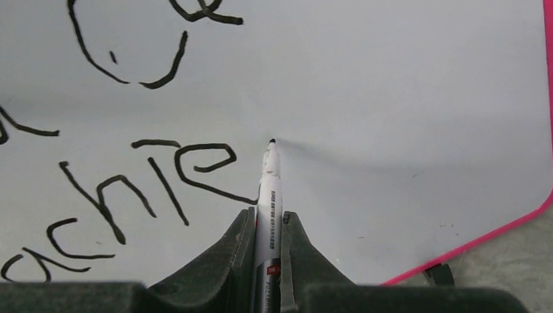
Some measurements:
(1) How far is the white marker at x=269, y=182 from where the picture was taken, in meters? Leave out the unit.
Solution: 0.156
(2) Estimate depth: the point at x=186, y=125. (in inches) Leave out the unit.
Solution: 7.4
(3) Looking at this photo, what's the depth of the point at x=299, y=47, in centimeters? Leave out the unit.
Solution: 17.3
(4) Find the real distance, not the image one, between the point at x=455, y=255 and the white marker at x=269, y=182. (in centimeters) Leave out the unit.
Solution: 20.3
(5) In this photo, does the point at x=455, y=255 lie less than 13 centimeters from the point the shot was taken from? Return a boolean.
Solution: false
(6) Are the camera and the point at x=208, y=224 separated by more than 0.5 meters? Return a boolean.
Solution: false
